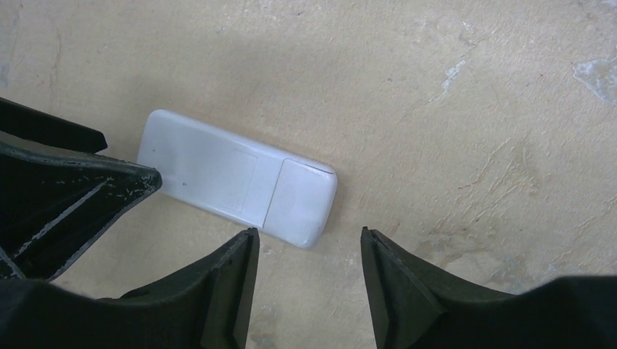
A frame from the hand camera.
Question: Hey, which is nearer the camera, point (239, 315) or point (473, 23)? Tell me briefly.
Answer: Should be point (239, 315).

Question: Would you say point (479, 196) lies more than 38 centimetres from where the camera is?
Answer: nope

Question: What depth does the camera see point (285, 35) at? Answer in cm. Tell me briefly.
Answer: Estimated at 20 centimetres.

